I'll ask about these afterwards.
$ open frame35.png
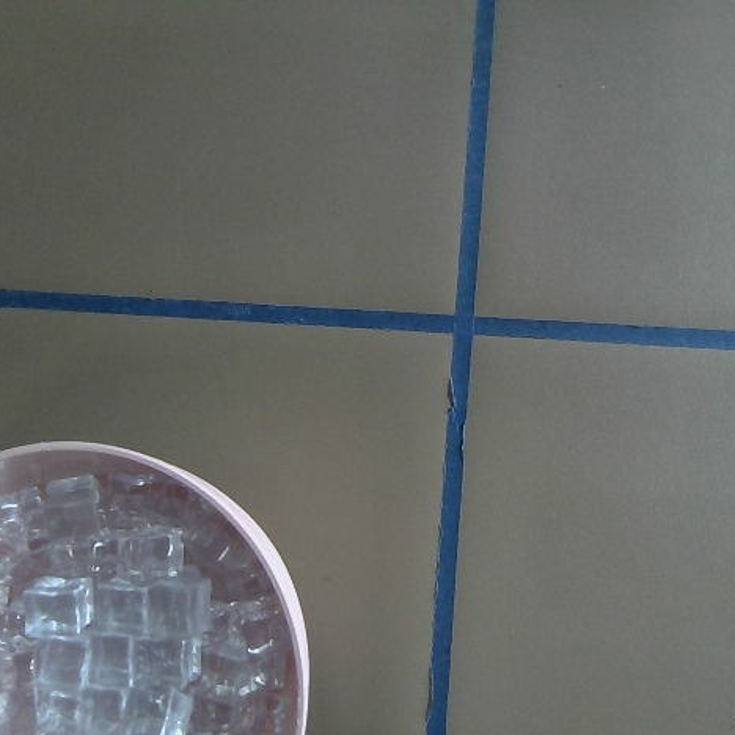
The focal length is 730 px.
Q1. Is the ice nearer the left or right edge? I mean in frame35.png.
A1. left

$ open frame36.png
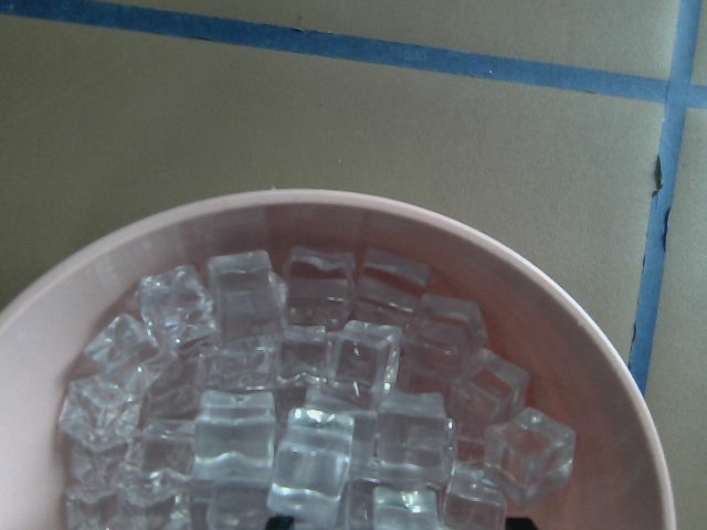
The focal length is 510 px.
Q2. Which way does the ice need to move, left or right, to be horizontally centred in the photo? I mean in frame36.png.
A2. left

